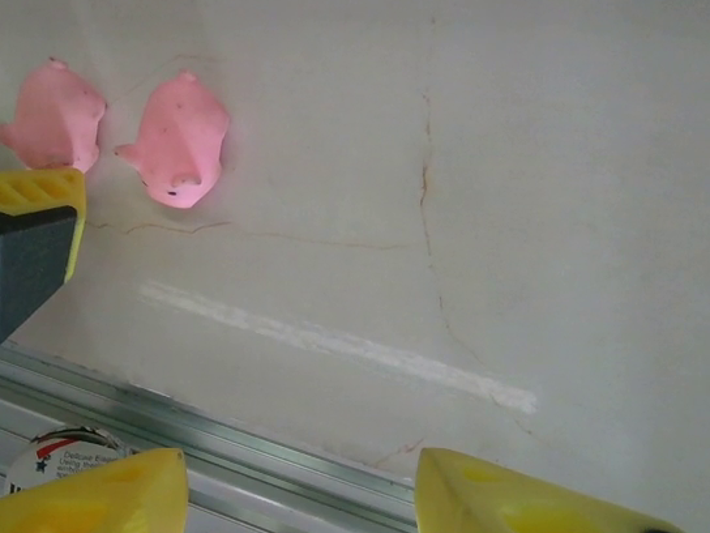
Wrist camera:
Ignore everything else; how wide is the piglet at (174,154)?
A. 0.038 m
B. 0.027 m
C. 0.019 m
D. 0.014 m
A
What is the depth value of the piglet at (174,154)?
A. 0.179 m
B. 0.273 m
A
